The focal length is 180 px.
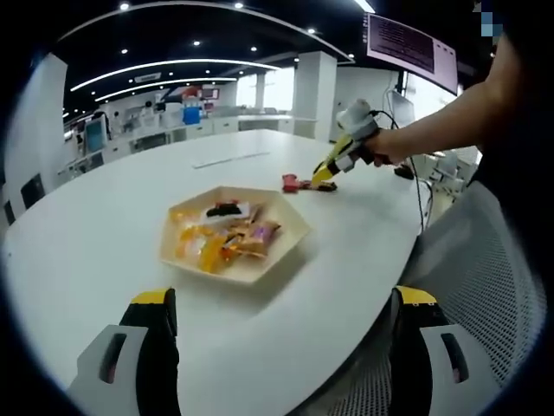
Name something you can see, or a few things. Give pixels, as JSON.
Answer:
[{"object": "tray", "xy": [290, 247]}]

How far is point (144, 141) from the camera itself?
226.6cm

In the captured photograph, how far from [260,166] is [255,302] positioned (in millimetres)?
436

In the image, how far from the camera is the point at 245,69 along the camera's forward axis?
4.849 meters

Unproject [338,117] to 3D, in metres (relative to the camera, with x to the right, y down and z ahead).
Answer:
(0.115, -0.195, 0.332)

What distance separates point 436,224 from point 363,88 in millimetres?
4964

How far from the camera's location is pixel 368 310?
16.8cm

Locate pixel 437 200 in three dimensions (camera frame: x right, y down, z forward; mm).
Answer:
(2560, -180, 2232)

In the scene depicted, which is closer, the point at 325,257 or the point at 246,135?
the point at 325,257

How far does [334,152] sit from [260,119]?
9.517 feet

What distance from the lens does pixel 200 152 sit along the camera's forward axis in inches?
26.87

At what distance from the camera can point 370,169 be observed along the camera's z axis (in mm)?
622

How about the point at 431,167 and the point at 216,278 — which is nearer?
the point at 216,278

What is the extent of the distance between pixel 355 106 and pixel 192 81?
22.618 feet

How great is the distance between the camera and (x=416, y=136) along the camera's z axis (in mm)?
260

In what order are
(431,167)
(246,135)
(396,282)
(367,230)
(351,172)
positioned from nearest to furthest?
(396,282) → (367,230) → (351,172) → (246,135) → (431,167)

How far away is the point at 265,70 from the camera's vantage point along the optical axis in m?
4.675

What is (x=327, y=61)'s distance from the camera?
316.5cm
